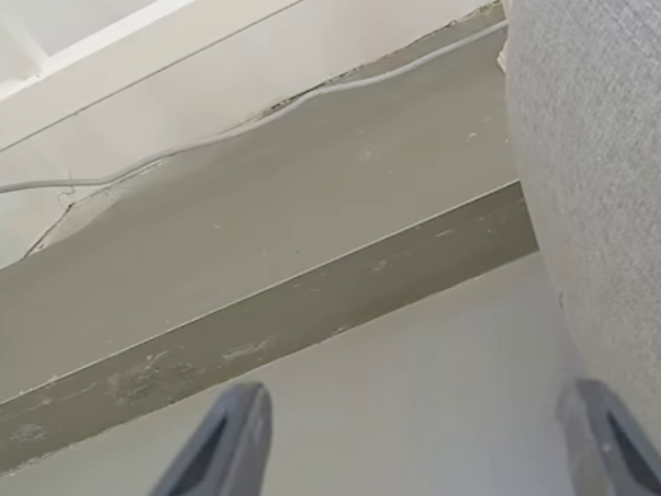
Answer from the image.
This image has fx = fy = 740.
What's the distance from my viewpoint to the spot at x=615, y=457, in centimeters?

8.5

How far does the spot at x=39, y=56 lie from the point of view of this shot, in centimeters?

64.1

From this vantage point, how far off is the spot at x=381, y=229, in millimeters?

591

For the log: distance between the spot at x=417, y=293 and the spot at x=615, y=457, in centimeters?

53.2

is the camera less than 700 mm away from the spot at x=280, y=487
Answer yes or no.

Yes.

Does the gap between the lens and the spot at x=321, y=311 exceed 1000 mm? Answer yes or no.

No.

